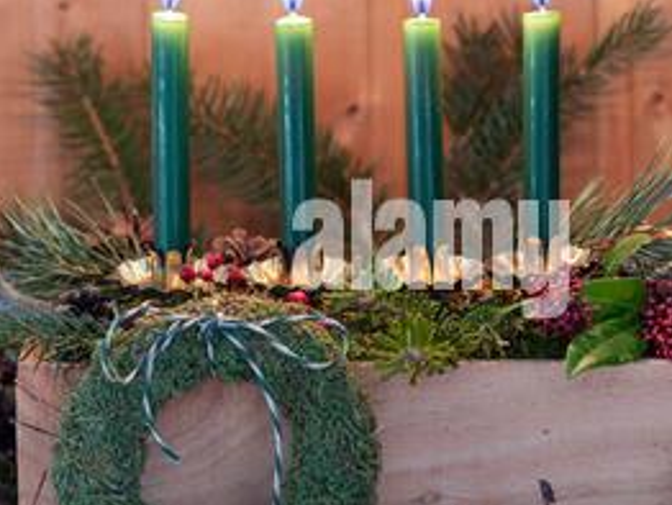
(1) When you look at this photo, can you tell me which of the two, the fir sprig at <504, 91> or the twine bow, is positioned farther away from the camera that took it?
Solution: the fir sprig
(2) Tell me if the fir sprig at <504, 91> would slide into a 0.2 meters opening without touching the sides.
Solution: yes
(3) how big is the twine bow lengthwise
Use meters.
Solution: ~0.09 meters
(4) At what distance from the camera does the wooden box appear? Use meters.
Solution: ~1.24 meters
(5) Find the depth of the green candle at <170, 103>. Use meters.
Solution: ~1.27 meters
